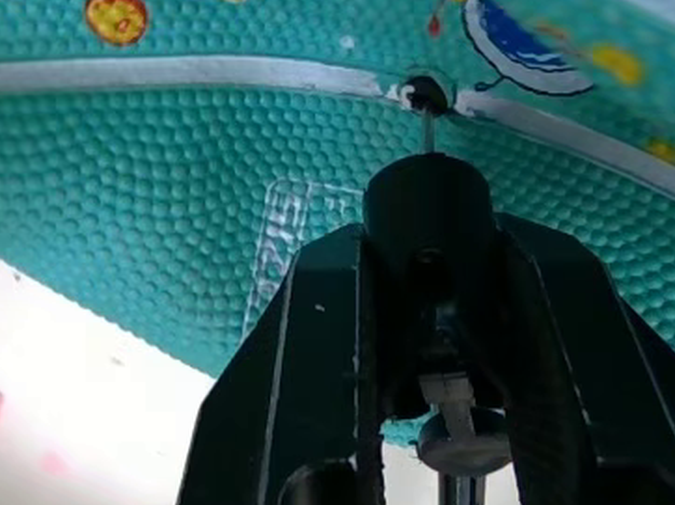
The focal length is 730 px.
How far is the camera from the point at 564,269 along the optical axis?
0.081 m

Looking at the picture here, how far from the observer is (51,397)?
206 mm

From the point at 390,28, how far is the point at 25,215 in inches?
2.43

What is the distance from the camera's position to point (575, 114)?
9.4 cm

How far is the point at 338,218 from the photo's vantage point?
0.110m

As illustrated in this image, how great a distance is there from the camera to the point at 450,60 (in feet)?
0.313

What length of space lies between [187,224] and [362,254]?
3.3 cm

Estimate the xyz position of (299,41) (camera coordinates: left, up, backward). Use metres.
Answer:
(0.005, 0.029, -0.098)

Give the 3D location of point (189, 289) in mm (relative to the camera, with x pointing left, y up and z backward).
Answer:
(23, -6, -114)

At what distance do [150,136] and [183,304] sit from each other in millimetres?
27

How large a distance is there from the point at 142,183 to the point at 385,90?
0.038 m

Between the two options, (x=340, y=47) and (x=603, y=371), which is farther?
(x=340, y=47)

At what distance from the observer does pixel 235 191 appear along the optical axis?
10.9 cm

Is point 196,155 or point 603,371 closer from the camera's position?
point 603,371

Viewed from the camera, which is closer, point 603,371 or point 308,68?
point 603,371

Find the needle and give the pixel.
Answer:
(427, 127)

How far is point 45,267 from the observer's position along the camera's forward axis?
0.115 m

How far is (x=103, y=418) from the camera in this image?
202mm
